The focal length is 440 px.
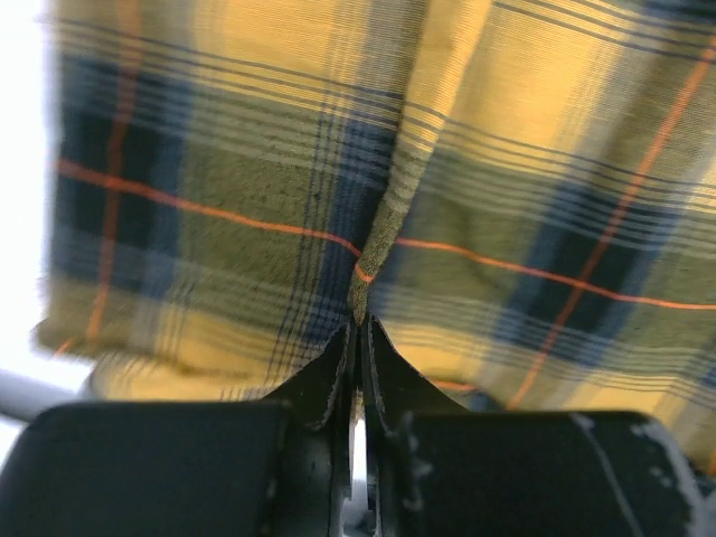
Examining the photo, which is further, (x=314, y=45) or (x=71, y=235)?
(x=71, y=235)

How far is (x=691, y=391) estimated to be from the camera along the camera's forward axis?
0.203 meters

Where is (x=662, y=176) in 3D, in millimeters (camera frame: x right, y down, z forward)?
(107, -34, 156)

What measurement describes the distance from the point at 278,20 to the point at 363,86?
3.5 centimetres

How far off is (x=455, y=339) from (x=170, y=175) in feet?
0.458

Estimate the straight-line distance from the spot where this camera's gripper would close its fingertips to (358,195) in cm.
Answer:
5.2

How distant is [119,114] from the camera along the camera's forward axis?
0.164 metres

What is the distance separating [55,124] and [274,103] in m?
0.090

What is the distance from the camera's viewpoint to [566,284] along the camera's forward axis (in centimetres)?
18.2

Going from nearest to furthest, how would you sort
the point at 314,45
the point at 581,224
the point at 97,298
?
1. the point at 314,45
2. the point at 581,224
3. the point at 97,298

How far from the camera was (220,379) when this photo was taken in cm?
20.4

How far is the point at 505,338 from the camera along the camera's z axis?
0.199 m

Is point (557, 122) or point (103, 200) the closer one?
point (557, 122)

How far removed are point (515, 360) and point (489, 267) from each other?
0.164 feet

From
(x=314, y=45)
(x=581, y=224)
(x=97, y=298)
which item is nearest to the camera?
(x=314, y=45)

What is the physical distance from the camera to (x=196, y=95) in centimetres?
15.8

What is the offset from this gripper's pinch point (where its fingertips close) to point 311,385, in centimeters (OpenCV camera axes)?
(-0.9, 0.4, -6.2)

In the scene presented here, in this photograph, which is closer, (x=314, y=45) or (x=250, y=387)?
(x=314, y=45)

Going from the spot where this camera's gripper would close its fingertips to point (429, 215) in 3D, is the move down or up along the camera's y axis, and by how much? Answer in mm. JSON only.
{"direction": "up", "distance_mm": 40}

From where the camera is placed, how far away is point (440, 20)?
14.1 cm

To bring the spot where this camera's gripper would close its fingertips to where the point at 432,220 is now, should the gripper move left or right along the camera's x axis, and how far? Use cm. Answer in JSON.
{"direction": "right", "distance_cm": 2.9}

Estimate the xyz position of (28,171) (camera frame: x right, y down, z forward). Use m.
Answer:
(-0.141, -0.042, 0.183)

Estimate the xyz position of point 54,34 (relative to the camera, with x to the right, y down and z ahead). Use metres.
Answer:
(-0.111, -0.085, 0.156)

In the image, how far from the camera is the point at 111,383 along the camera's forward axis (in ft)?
0.677

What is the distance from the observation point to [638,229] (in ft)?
0.545

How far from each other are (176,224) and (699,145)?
0.198 metres

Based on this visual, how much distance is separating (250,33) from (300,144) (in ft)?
0.132
